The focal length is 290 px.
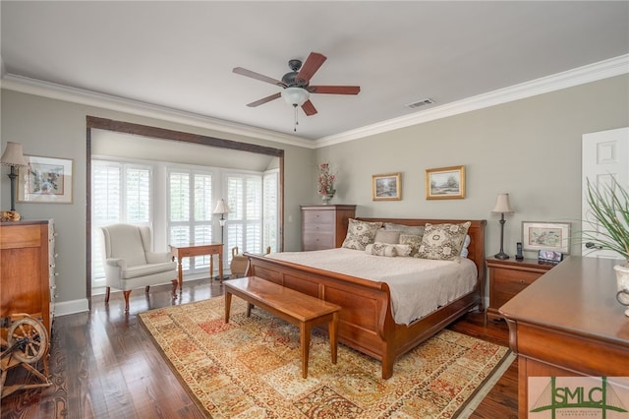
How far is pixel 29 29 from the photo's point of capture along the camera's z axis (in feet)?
7.84

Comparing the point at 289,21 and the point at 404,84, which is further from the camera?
the point at 404,84

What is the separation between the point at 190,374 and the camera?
2.30 meters

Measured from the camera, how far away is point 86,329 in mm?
3160

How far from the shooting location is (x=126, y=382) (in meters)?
2.21

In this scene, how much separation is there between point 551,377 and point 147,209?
559 centimetres

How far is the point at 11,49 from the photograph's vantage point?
270 centimetres

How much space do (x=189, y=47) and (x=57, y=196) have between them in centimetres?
254

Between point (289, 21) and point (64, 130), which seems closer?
point (289, 21)

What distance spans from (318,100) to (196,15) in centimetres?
197

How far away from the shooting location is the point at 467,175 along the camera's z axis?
399 cm

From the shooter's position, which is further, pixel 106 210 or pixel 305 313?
pixel 106 210

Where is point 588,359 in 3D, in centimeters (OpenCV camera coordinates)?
(90, 49, 96)

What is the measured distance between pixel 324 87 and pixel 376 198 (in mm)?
2801

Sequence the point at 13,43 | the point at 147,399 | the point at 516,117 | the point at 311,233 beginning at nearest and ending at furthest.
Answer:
the point at 147,399 < the point at 13,43 < the point at 516,117 < the point at 311,233

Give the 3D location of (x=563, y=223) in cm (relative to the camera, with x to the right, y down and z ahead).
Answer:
(276, 16, 321)

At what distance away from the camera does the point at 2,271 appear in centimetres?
224

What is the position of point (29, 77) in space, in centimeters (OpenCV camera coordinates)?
(-320, -148, 326)

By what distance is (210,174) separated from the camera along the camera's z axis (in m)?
5.84

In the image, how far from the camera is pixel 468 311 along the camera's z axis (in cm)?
364

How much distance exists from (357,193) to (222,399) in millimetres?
4084

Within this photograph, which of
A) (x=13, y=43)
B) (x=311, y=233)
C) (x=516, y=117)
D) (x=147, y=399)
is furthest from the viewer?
(x=311, y=233)

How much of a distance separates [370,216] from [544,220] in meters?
2.51
